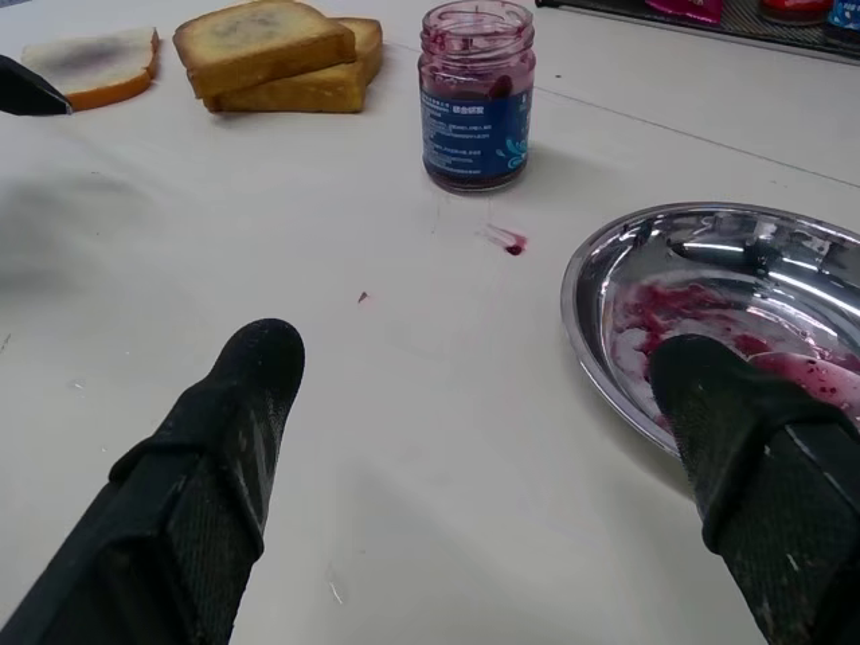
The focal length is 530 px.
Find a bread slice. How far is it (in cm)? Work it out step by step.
Position in the image: (243, 46)
Opposite edges: (181, 61), (335, 22)
Apparent span = √((335 - 181)² + (61 - 22)²) = 159 px
True span ≈ 10.6 cm
Distance = focal length · true span / apparent span = 530 · 10.6 / 159 = 35.3 cm
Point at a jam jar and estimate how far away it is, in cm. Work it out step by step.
Position in the image: (476, 63)
Opposite edges: (421, 96), (531, 96)
Apparent span = 531 - 421 = 110 px
True span ≈ 5.3 cm
Distance = focal length · true span / apparent span = 530 · 5.3 / 110 = 25.5 cm
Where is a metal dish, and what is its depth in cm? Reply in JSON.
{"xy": [759, 278], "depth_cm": 21.7}
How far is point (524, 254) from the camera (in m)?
0.247
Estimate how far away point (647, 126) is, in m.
0.325
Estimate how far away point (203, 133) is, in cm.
34.6
